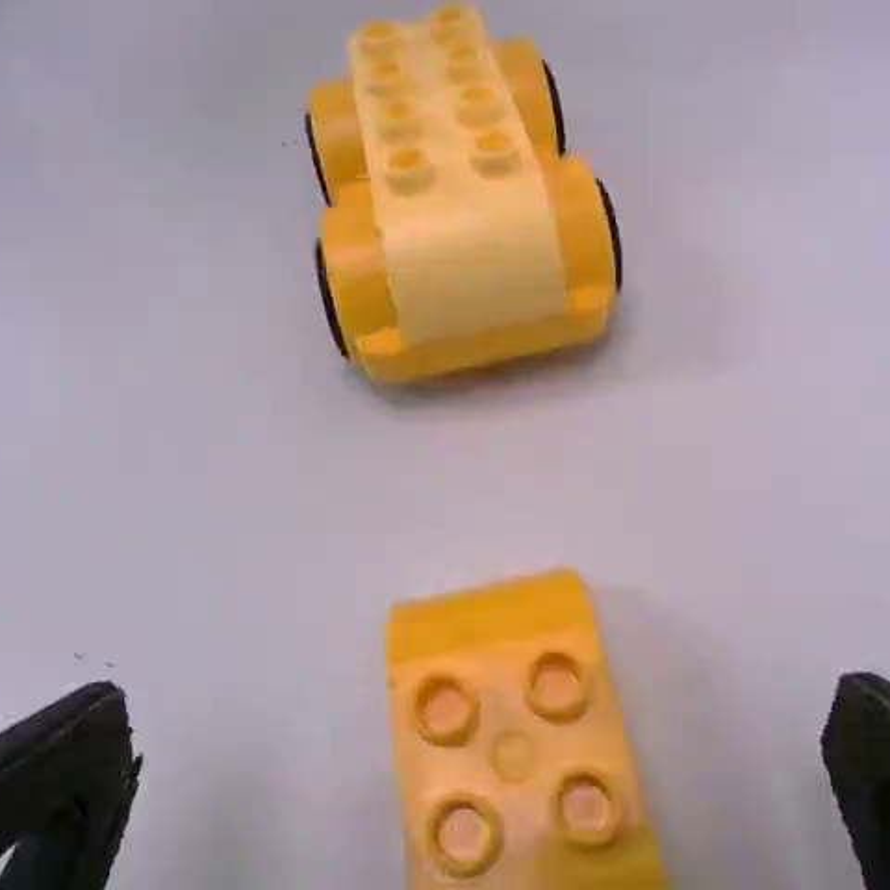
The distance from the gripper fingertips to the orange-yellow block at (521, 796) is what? 1.1 centimetres
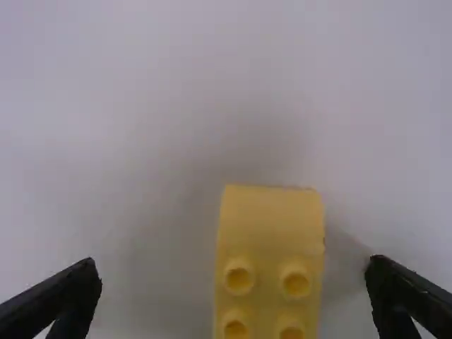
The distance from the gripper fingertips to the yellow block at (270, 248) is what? 2.7 centimetres
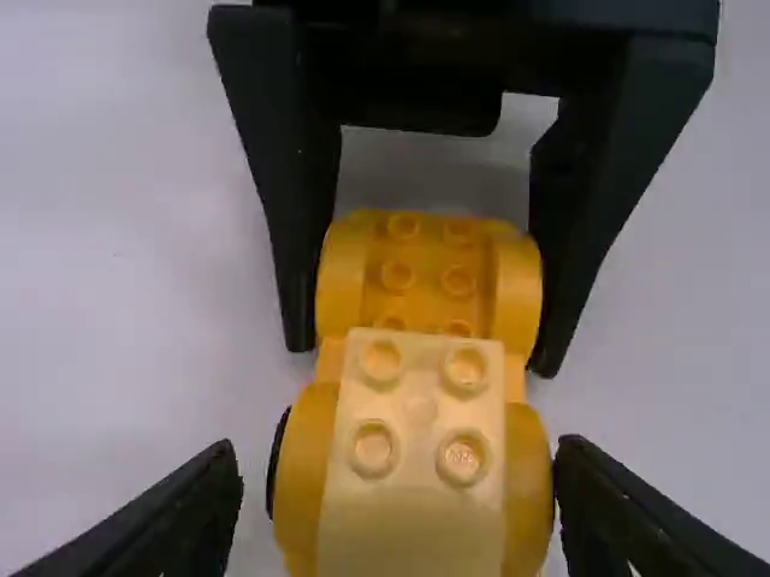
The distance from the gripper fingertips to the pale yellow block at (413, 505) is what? 1.3 centimetres
